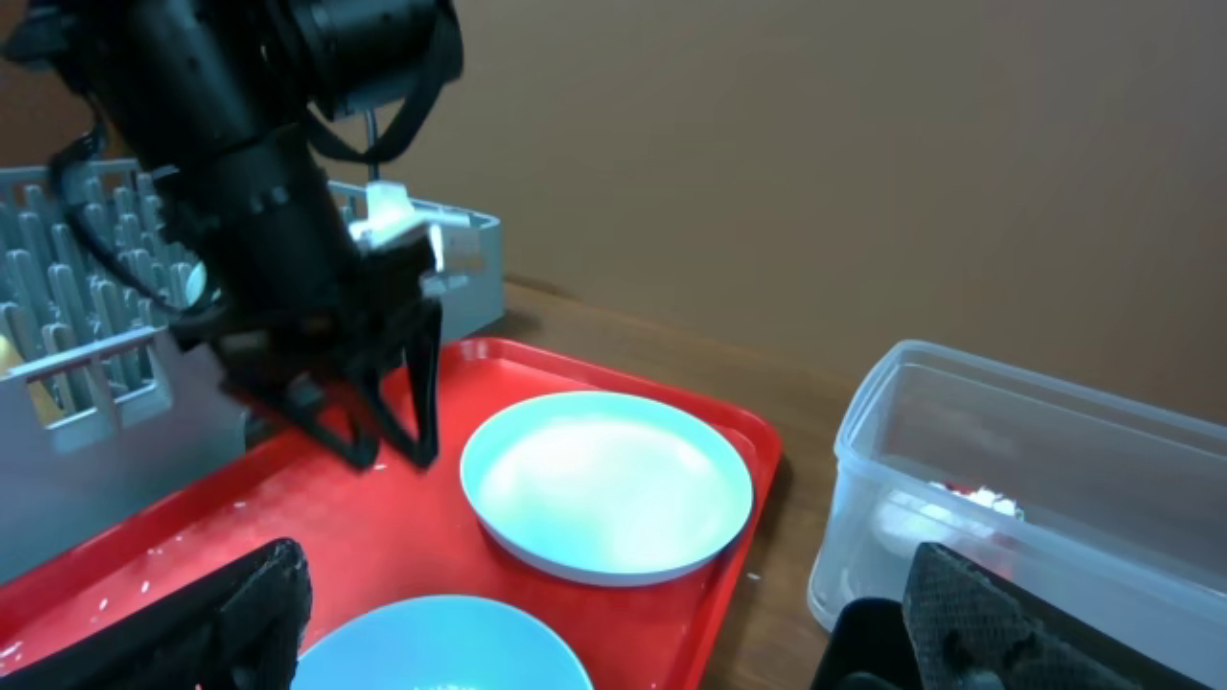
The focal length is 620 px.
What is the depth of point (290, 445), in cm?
40.5
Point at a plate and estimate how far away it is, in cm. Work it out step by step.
Location: (606, 482)
Edge pixels: (464, 488), (752, 488)
Span in pixels = 752 − 464 = 288 px
Real span ≈ 18.0 cm
Depth = focal length × real span ÷ span in pixels = 620 × 18.0 ÷ 288 = 38.8 cm
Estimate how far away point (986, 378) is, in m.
0.396
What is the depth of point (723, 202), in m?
0.601
